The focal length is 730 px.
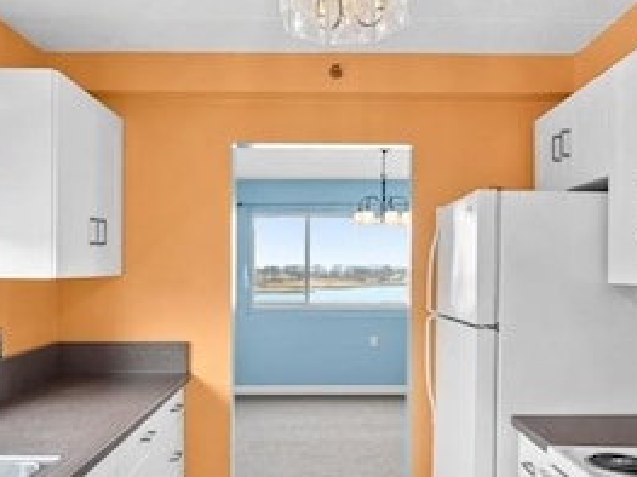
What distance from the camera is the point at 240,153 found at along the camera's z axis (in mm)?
6549

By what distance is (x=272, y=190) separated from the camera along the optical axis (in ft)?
25.1

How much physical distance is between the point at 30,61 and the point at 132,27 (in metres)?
0.59

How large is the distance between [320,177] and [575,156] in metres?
4.80

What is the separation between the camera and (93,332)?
3.60m

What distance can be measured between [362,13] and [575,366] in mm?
1570

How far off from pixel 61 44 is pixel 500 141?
2.11 meters

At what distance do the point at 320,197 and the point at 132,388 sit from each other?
15.4ft

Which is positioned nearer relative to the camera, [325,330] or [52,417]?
[52,417]

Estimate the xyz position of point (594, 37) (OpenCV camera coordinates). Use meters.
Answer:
(1.20, -0.86, 3.23)

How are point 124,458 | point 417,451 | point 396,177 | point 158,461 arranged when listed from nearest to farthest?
point 124,458 → point 158,461 → point 417,451 → point 396,177

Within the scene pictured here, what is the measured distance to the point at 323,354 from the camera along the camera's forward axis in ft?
25.3

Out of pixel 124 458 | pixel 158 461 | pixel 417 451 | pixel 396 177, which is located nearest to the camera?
pixel 124 458

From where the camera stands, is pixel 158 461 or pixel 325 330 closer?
pixel 158 461

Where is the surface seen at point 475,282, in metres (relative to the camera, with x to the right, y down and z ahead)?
(0.56, 0.16, 2.63)

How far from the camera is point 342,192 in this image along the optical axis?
25.3 ft

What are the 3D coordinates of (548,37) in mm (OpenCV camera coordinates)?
(1005, -871, 3256)

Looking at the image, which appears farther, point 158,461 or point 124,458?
point 158,461

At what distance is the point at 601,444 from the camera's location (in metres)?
2.05

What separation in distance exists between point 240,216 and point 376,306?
172cm

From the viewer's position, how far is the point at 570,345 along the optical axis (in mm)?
2567

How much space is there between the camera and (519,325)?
2.56m

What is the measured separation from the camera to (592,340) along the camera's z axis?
2.57m
